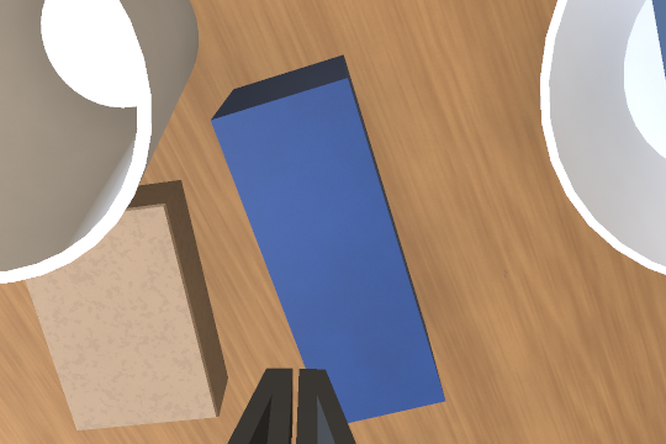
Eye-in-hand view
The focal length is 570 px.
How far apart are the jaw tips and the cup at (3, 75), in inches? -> Approx. 6.2 inches
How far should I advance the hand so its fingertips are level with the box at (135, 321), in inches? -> Approx. 4.7 inches
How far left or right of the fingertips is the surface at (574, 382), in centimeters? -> Right: 12.2 centimeters
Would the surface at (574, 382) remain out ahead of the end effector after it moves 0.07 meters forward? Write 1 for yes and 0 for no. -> 1
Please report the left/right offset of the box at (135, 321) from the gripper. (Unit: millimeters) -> Left: 69 millimeters
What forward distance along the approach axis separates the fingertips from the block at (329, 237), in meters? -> Approx. 0.099 meters
